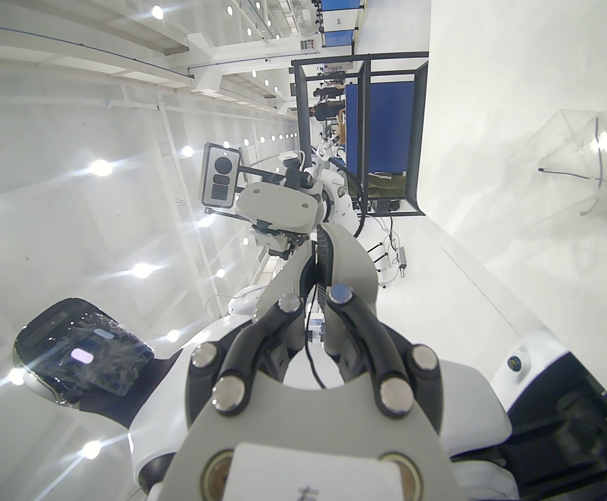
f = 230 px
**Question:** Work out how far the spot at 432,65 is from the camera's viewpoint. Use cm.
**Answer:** 56 centimeters

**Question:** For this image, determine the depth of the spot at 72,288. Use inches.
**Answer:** 112 inches

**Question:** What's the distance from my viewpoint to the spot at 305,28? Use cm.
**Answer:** 535 centimeters

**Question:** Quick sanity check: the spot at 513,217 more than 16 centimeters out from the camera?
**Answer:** yes

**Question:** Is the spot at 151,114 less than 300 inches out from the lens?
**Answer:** yes

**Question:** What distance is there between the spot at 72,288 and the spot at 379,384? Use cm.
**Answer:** 440 centimeters

